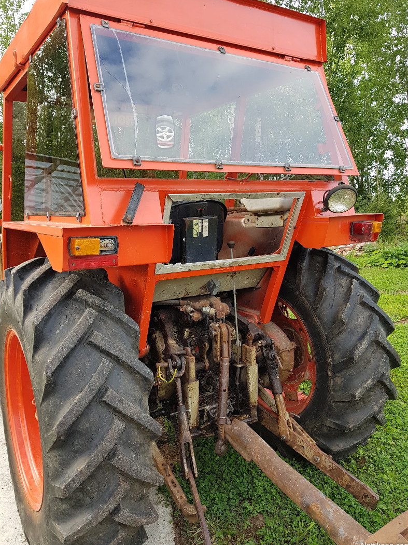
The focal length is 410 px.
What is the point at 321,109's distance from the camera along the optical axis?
2.51 m

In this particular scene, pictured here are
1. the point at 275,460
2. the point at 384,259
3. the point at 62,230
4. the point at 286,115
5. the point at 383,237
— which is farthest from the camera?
the point at 383,237

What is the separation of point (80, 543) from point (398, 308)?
575cm

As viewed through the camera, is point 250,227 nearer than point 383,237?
Yes

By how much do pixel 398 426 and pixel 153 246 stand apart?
2.74 m

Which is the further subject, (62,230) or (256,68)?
(256,68)

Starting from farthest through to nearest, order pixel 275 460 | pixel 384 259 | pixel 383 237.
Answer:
pixel 383 237 > pixel 384 259 > pixel 275 460

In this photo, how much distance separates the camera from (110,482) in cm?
159

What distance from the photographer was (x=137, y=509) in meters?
1.67

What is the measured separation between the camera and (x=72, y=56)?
178cm

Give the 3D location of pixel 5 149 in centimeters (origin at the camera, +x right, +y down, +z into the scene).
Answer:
(-141, -87, 293)

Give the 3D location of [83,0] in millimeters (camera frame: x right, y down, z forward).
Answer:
(-514, -1160, 1763)

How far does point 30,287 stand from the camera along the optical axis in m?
1.86

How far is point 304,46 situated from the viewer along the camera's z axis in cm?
249

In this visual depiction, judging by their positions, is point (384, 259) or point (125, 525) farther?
point (384, 259)

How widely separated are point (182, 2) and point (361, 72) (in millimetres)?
14730

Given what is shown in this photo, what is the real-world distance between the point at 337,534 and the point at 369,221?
1630 millimetres

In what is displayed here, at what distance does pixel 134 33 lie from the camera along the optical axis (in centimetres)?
189

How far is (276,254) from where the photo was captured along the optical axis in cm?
246

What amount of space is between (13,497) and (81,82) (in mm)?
2492

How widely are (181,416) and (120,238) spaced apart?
3.79 feet

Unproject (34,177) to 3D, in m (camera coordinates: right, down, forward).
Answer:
(-1.07, -0.60, 2.60)

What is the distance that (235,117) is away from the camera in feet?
7.69
